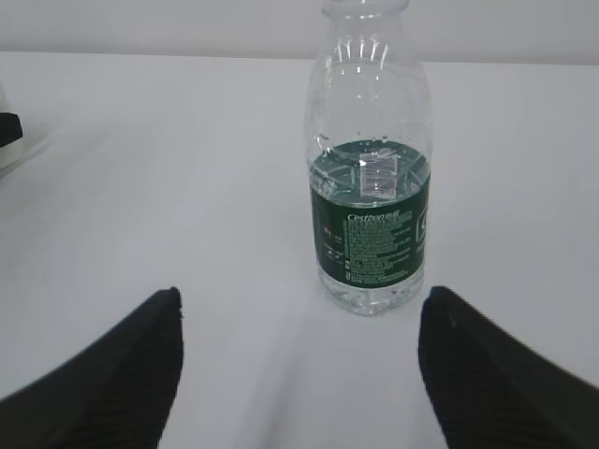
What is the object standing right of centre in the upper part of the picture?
A clear bottle with a green label
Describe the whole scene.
A clear plastic bottle with a dark green label stands upright on a plain, pale surface. Two dark gripper fingers reach in from the bottom corners. Part of a black and white object shows at the left edge.
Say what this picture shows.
The picture shows a clear bottle with a green label on a pale surface, seen from behind two dark gripper fingers.
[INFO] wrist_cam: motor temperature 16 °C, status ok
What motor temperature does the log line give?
The log line gives a motor temperature of 16 °C.
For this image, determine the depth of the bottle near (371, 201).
20.3 centimeters
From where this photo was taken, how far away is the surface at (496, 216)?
30.6 centimeters
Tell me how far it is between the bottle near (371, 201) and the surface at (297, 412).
10.3 centimeters
